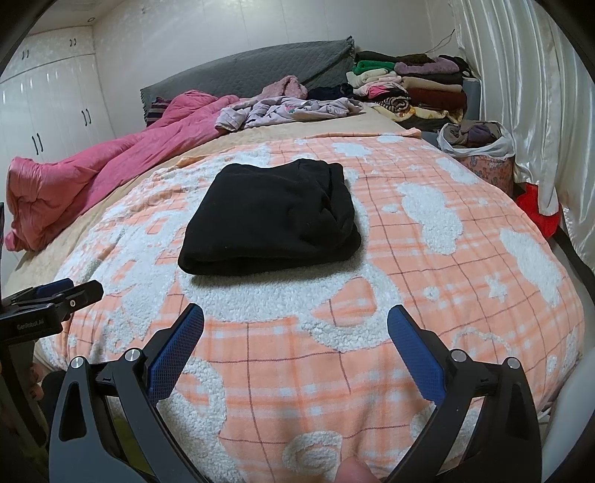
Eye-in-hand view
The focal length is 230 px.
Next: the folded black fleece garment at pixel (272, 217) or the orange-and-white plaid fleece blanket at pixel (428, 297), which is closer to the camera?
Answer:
The orange-and-white plaid fleece blanket.
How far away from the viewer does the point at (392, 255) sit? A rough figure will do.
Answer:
Around 24 centimeters.
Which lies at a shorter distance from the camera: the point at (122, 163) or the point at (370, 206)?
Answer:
The point at (370, 206).
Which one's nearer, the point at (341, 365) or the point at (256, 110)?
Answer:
The point at (341, 365).
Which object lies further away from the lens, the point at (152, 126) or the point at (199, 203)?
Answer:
The point at (152, 126).
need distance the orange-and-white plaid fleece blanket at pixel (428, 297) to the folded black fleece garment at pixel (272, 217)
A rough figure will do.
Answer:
Around 18 centimeters.
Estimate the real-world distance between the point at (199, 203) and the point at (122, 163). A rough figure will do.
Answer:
Around 76 centimeters.
